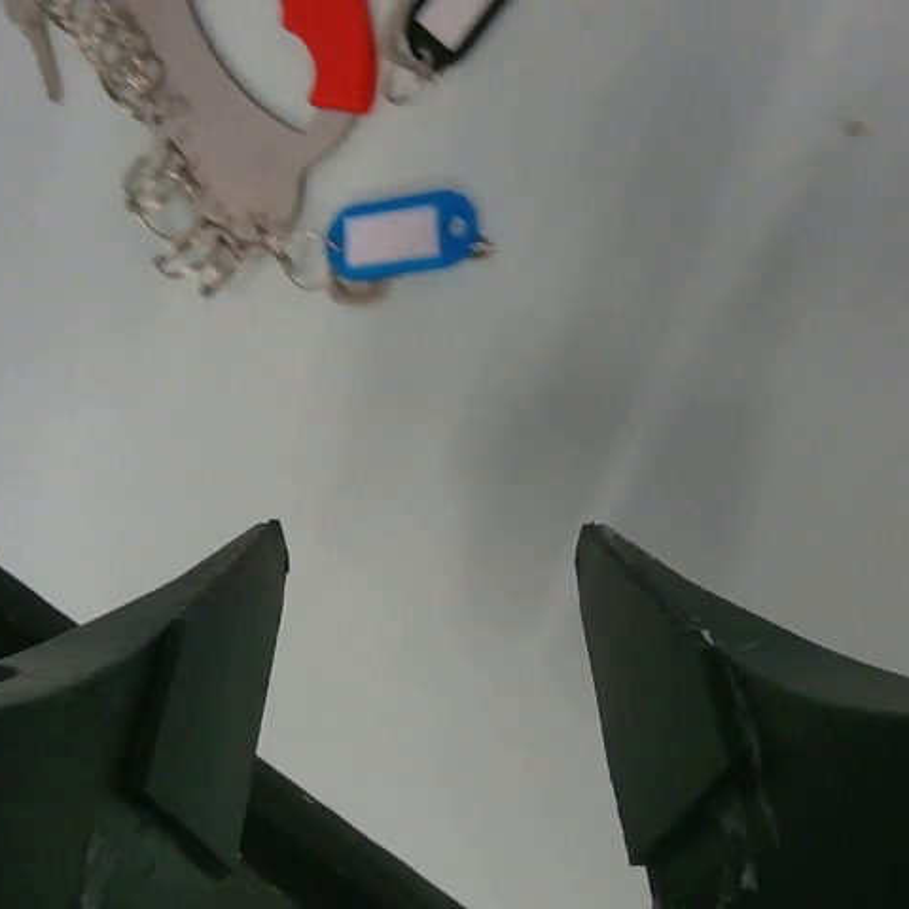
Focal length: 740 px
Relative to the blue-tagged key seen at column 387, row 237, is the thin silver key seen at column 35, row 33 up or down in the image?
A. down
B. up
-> B. up
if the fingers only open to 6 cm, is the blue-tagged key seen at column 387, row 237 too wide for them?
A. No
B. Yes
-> A. No
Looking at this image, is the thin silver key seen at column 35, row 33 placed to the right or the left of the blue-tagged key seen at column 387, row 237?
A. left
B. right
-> A. left
